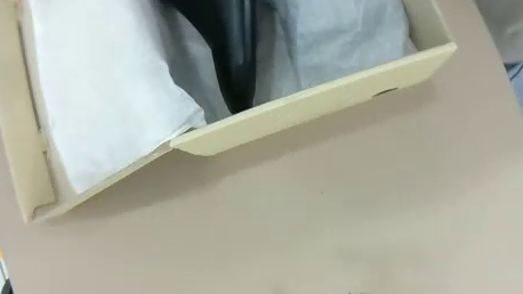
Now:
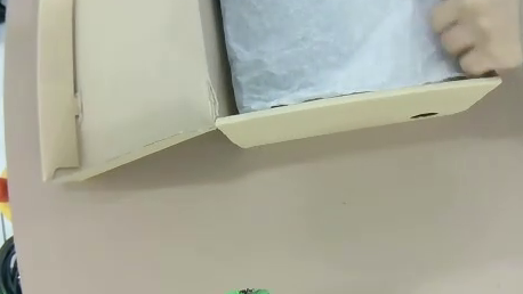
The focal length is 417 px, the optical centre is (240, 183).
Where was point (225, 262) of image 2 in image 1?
[216, 269]
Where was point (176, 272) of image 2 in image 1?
[171, 286]
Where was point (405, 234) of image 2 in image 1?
[389, 212]
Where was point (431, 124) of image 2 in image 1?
[396, 98]
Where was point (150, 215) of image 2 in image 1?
[135, 235]
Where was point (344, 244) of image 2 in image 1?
[329, 232]
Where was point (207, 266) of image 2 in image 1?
[199, 275]
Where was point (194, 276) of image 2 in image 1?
[189, 287]
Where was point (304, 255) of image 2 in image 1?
[291, 250]
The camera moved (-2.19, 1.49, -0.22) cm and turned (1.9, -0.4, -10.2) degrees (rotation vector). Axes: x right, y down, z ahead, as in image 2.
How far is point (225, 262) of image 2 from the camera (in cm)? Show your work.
In image 1: (216, 269)
Lens distortion: small
Corrected for the turn = (216, 269) rotated by (-1.9, 0.4, 10.2) degrees = (203, 278)
Parallax in x = 203 - 225 = -22 px
Pixels from centre = 203 - 240 = -37 px
Depth = (focal length * move right - pixels from centre * move ahead) / parallax = (417 * (-2.19) - (-37) * (-0.22)) / (-22) = (-913.23 - 8.14) / (-22) = -921.37 / (-22) = 41.9 cm
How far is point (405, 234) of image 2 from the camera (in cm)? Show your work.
In image 1: (389, 212)
Lens distortion: too large to triangulate
Depth by eye ~ 35.4 cm
